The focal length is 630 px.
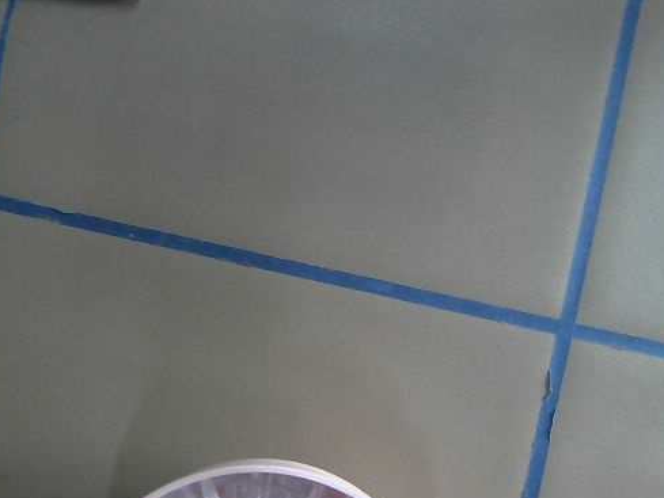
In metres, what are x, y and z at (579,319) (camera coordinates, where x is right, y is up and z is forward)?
(0.160, -0.046, 0.413)

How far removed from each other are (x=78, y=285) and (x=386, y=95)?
9.34 inches

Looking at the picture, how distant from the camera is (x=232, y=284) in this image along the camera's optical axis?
16.05 inches

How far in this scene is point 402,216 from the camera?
0.412 m

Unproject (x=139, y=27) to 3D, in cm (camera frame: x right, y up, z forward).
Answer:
(-12.8, 14.7, 41.1)

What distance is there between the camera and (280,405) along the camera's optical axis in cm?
40.6

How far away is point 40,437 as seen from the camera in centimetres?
40.1

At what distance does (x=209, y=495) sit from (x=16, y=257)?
0.653 ft

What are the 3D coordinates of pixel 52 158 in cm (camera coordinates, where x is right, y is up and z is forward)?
(-18.4, 6.0, 40.7)

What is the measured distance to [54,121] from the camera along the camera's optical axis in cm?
40.8

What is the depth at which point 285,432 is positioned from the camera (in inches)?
15.97

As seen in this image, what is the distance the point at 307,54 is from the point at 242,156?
0.080 m

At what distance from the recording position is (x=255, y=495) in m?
0.341

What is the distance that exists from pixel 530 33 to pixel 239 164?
21.2 centimetres

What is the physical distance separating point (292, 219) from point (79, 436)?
196mm

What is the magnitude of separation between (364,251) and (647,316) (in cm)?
18.8

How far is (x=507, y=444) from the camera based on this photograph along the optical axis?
40.9cm

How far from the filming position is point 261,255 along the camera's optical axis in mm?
409
